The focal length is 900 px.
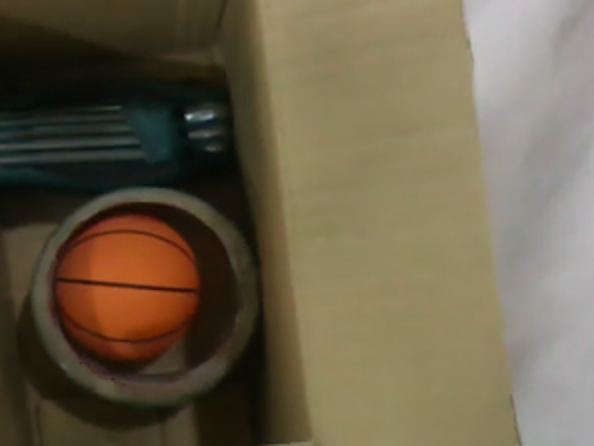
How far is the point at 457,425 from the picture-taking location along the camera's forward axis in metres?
0.26

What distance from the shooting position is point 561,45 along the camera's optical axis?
17.03 inches

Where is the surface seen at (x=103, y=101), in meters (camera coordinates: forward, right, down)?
(0.365, -0.079, -0.050)

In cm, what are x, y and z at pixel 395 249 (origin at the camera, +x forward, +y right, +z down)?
(26.0, 2.7, 0.7)

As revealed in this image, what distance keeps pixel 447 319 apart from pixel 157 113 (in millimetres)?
171

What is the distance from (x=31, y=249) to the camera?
388 millimetres

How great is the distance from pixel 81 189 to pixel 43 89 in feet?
0.14

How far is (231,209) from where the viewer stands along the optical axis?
397 mm

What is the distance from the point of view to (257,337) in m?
0.37

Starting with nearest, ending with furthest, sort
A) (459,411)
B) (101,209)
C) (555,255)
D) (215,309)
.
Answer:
(459,411) < (101,209) < (215,309) < (555,255)

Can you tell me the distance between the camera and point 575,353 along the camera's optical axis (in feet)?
1.41

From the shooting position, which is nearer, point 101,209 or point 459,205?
point 459,205

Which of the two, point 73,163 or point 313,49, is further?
point 73,163

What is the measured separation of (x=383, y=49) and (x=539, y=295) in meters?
0.20

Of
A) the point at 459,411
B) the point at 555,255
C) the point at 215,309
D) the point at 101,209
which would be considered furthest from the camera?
the point at 555,255

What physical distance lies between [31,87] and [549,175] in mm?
234

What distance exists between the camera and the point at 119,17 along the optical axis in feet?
1.06

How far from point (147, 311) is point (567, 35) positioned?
232 millimetres

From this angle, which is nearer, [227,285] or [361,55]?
[361,55]

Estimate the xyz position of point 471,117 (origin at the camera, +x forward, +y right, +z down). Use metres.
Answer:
(0.258, 0.047, -0.029)

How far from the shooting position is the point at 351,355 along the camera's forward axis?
26.2cm

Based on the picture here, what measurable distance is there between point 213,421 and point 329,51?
0.634ft

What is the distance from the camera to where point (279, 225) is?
277 mm
